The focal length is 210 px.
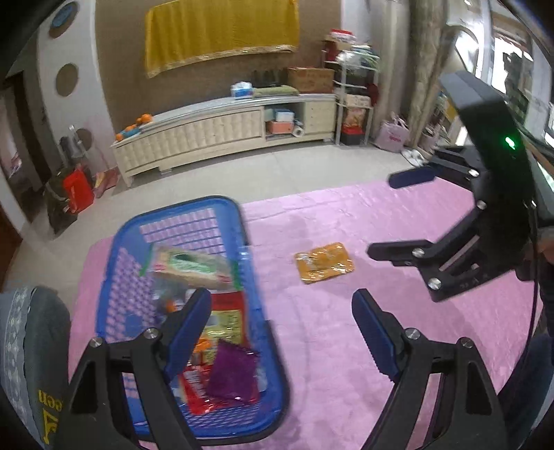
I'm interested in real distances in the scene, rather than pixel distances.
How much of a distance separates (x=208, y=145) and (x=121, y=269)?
132.3 centimetres

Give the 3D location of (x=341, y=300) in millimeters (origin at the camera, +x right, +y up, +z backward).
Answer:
(94, -105, -300)

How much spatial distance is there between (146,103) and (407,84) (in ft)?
6.842

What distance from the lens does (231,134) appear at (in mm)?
1325

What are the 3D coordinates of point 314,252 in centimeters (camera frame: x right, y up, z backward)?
(6.0, -3.7, -35.8)

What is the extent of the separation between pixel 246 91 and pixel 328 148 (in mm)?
730

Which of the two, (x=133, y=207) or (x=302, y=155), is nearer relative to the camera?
(x=133, y=207)

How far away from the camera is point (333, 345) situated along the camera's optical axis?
10.00 inches

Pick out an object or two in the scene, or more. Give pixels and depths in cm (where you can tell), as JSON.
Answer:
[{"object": "grey cushioned seat", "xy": [31, 346]}, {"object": "cream cabinet", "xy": [222, 132], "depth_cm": 129.2}, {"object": "blue plastic basket", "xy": [249, 273]}]

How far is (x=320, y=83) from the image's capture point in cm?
125.3

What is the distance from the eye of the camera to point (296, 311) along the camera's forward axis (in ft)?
0.959

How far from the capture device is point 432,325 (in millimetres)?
252

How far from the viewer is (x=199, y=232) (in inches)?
11.90

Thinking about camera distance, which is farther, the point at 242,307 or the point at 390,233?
the point at 390,233

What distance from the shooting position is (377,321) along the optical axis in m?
0.083

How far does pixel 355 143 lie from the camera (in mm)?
1561

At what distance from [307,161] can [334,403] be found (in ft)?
4.420

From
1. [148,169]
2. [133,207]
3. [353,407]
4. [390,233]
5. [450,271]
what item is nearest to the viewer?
[450,271]
